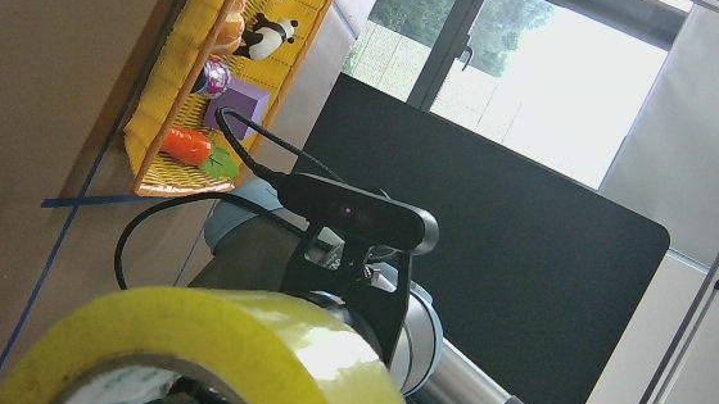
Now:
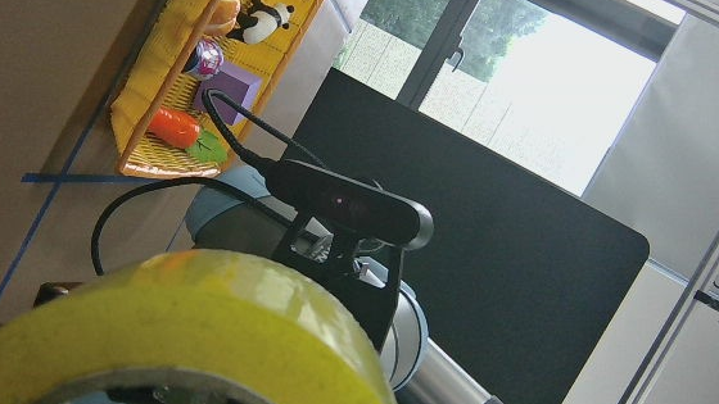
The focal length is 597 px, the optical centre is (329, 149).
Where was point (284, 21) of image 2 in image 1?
[289, 35]
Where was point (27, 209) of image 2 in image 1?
[48, 232]
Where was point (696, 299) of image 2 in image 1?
[716, 289]
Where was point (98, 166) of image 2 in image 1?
[114, 187]
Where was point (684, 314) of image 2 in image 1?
[705, 306]
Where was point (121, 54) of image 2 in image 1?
[131, 78]
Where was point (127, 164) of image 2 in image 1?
[142, 185]
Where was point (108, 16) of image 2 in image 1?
[117, 43]
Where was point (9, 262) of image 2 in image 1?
[33, 284]
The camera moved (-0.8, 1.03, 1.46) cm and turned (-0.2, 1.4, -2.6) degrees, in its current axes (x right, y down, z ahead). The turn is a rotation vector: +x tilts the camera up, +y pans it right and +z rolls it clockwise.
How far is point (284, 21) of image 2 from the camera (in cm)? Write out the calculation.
In image 1: (289, 35)
Lens distortion: small
Without the rotation = (289, 35) rotated by (0.2, -1.4, 2.6) degrees = (280, 31)
Disparity in y = 31 − 21 = 10 px
Pixels from centre = 31 − 149 = -118 px
Depth = (focal length × move down − pixels from centre × move ahead) ÷ disparity = (597 × 1.03 − (-118) × 1.46) ÷ 10 = (614.91 − (-172.28)) ÷ 10 = 787.19 ÷ 10 = 78.7 cm
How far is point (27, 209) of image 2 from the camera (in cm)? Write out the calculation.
In image 1: (48, 232)
Lens distortion: small
Without the rotation = (48, 232) rotated by (0.2, -1.4, 2.6) degrees = (27, 218)
Disparity in y = 218 − 209 = 9 px, too small to triangulate
Depth by eye ≈ 58.9 cm
